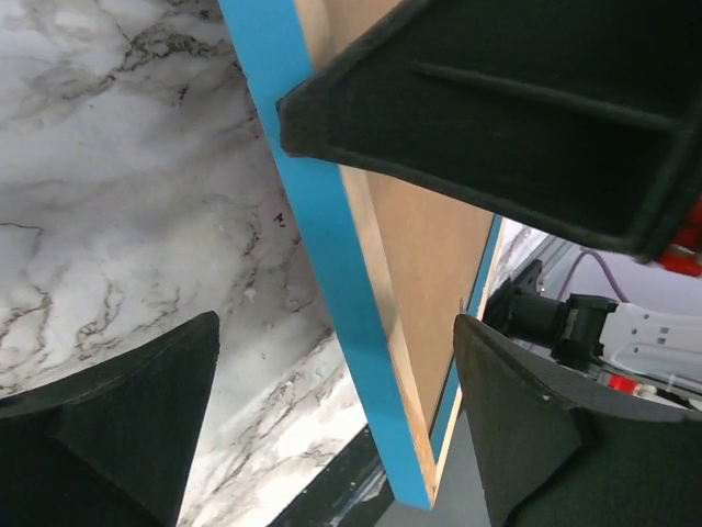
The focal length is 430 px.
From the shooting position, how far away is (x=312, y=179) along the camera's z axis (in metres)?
0.12

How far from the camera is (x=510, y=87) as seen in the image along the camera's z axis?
0.08 metres

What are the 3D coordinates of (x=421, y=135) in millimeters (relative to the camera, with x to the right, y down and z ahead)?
(15, -29, 93)

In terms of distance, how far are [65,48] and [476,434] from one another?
0.640 feet

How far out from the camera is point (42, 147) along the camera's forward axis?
0.524 ft

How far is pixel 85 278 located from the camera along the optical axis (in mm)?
181

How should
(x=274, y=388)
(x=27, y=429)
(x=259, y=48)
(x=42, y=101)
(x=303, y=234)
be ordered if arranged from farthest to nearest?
(x=274, y=388) > (x=42, y=101) > (x=303, y=234) > (x=259, y=48) > (x=27, y=429)

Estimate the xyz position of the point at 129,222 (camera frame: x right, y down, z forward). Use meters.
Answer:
(-0.100, -0.021, 0.189)

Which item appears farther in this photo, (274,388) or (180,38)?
(274,388)

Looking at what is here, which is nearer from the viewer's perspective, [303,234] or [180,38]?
[303,234]

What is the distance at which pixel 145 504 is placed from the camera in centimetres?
9.7

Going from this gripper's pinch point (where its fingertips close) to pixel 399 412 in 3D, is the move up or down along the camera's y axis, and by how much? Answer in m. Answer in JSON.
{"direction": "down", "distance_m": 0.039}

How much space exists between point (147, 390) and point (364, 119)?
0.08m

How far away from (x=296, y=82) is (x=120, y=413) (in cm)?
8.4

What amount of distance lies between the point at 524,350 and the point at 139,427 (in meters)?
0.09

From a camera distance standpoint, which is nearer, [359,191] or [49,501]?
[49,501]

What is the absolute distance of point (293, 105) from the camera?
10.0 centimetres

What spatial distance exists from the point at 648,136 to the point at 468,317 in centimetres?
7.9

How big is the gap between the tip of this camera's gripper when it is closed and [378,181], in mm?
66

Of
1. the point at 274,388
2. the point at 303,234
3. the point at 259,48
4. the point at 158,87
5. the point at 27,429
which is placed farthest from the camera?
the point at 274,388

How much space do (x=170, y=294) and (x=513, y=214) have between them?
0.578 feet

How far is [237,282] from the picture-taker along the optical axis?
240 millimetres

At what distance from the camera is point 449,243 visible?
0.28 meters

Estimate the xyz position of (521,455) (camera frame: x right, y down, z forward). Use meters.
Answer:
(0.035, 0.039, 0.089)

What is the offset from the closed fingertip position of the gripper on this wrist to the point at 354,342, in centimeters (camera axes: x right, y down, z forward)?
(0.7, 0.7, 0.6)

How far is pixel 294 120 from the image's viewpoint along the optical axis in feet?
0.33

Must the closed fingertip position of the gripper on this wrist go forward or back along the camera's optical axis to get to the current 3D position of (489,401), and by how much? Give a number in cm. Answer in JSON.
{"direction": "back", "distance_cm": 3.9}
